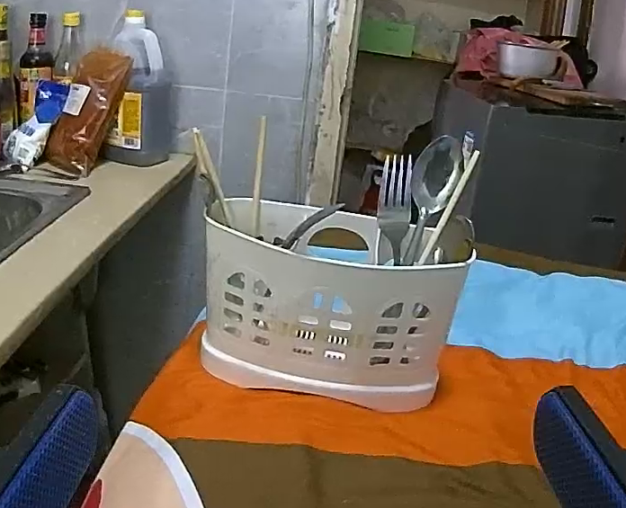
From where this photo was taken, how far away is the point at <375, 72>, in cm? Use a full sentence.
The distance between the lens and the point at <375, 72> is 203.9 centimeters.
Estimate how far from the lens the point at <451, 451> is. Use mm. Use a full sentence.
The camera is separated from the point at <451, 451> by 365 millimeters.
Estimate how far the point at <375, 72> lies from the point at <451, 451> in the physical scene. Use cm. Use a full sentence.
The actual distance between the point at <451, 451> and the point at <375, 72> is close to 187.7 centimeters.
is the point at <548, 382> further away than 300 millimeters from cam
yes
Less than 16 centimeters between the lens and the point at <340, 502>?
no
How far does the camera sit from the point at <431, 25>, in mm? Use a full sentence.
In this image, the depth of the point at <431, 25> is roughly 2023 millimeters.
